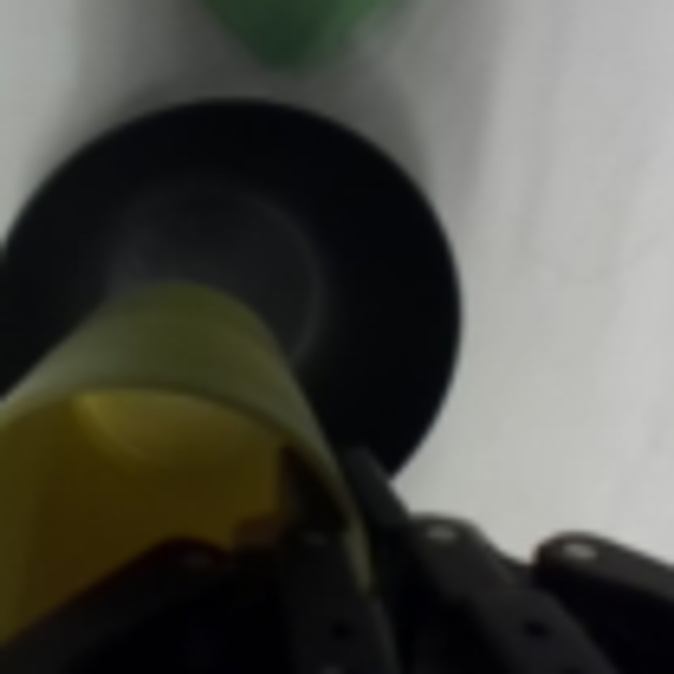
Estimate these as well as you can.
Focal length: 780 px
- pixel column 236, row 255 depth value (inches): 13
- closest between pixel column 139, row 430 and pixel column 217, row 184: pixel column 139, row 430
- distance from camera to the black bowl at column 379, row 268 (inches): 13
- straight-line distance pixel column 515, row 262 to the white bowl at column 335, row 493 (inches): can't see any white bowl
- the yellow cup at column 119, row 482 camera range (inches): 8
